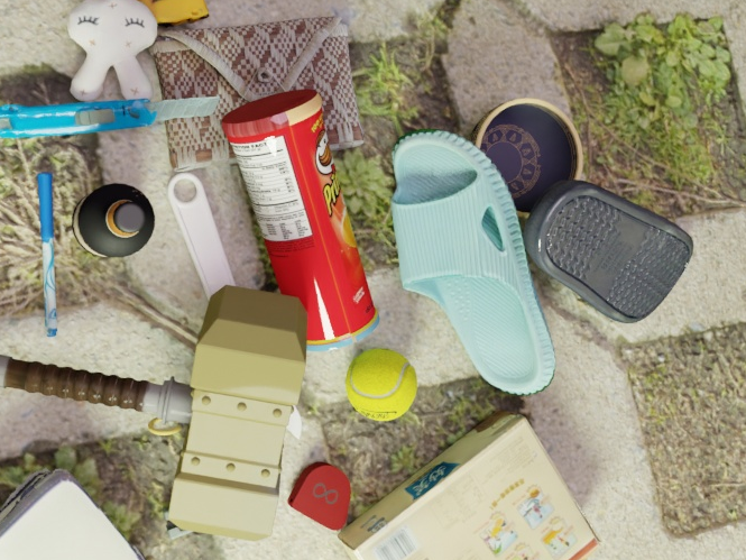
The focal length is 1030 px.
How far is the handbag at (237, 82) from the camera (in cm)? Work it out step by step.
Edges: (161, 96), (352, 70)
Actual size parallel to the image plane ≈ 17.4 cm
Size in pixels = √((352 - 161)² + (96 - 70)²) = 193 px
Depth = focal length × actual size / size in pixels = 1030 × 17.4 / 193 = 92.9 cm
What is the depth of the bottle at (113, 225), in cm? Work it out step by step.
Edges: (72, 220), (154, 220)
Actual size parallel to the image plane ≈ 6.5 cm
Size in pixels = 154 - 72 = 82 px
Depth = focal length × actual size / size in pixels = 1030 × 6.5 / 82 = 81.6 cm
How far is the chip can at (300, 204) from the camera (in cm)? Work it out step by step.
Edges: (267, 96), (333, 347)
Actual size parallel to the image plane ≈ 22.5 cm
Size in pixels = √((333 - 267)² + (347 - 96)²) = 260 px
Depth = focal length × actual size / size in pixels = 1030 × 22.5 / 260 = 89.1 cm
